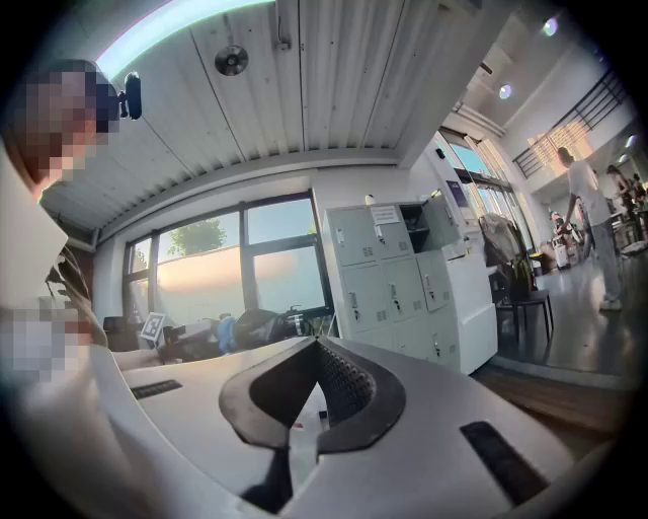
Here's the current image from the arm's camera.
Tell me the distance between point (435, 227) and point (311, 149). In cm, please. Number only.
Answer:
164.9
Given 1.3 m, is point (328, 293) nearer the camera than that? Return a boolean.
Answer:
false
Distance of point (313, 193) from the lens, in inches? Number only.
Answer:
71.3
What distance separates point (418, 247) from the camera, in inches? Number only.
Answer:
55.2
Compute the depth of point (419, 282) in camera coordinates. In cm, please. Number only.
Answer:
103.7
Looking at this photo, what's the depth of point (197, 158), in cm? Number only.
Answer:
130.0
